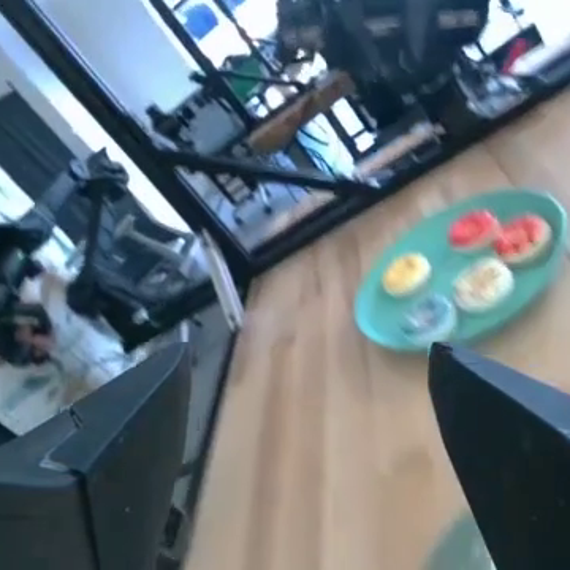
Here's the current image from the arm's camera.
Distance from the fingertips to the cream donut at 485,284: 34.0 centimetres.
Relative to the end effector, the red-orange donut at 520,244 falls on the right.
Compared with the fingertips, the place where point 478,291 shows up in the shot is higher.
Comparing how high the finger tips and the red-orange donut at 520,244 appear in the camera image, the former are lower.
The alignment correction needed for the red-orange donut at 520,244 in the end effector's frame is 19.1 centimetres to the right and 6.2 centimetres down.
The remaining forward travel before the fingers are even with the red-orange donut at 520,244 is 31.2 centimetres.
